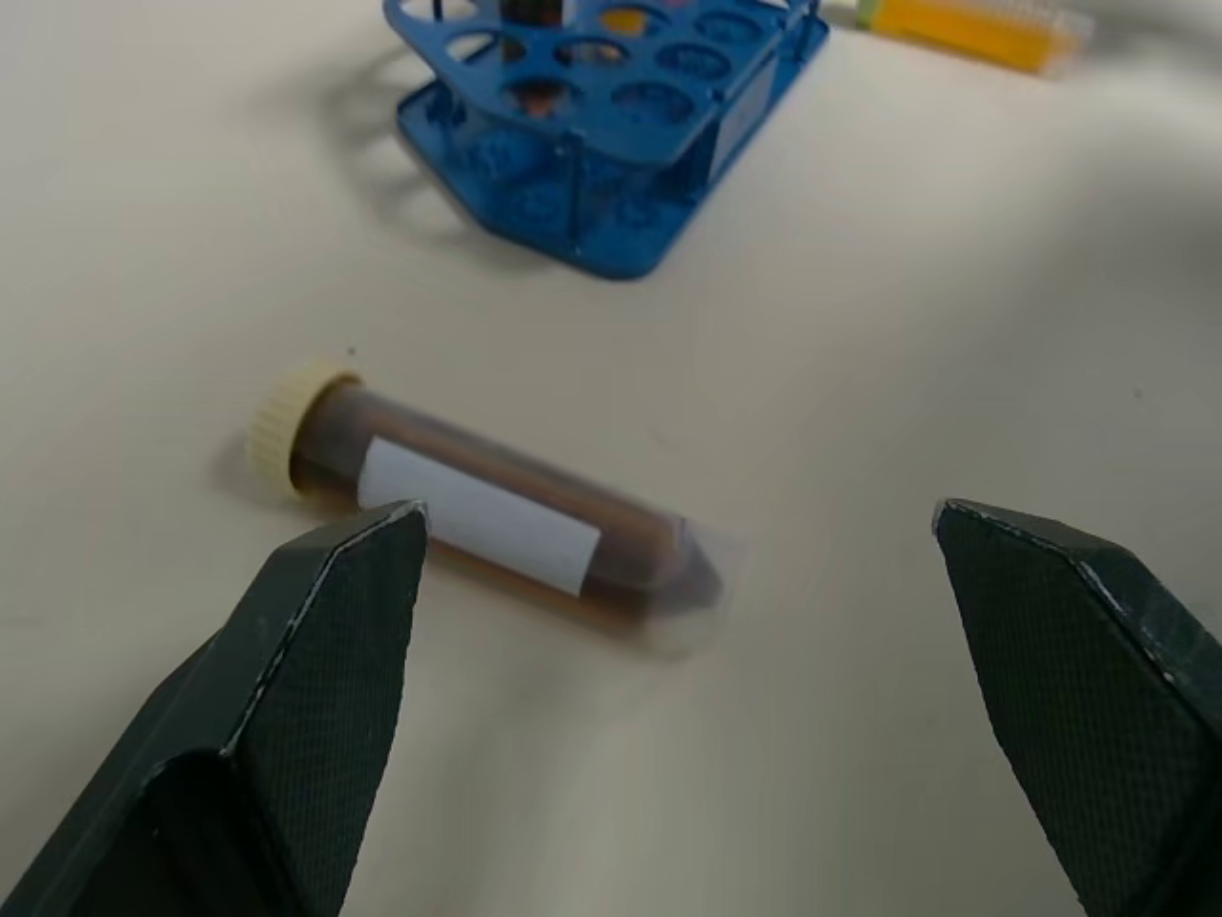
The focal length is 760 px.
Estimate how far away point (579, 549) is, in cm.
17.0
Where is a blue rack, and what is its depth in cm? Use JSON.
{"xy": [631, 163], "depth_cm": 22.8}
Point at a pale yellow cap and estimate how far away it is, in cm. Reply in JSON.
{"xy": [294, 392], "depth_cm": 18.5}
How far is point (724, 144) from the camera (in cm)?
28.0
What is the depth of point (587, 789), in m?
0.153
